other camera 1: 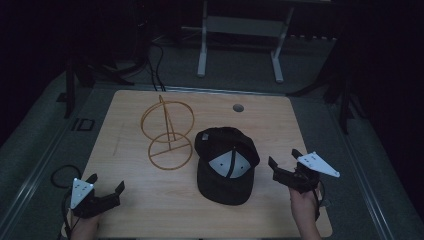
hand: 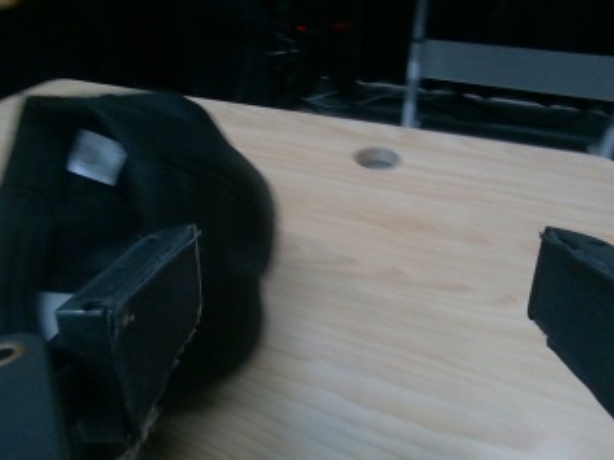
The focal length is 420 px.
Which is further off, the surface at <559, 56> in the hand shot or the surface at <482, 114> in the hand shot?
the surface at <482, 114> in the hand shot
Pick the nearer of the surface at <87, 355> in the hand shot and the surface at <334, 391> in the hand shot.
the surface at <87, 355> in the hand shot
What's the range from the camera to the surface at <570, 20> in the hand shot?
162 cm
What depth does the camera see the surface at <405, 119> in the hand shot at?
174 cm
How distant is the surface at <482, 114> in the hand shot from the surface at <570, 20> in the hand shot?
48 cm
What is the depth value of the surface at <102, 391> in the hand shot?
7 cm
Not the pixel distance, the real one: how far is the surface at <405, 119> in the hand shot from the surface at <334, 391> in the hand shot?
165 cm
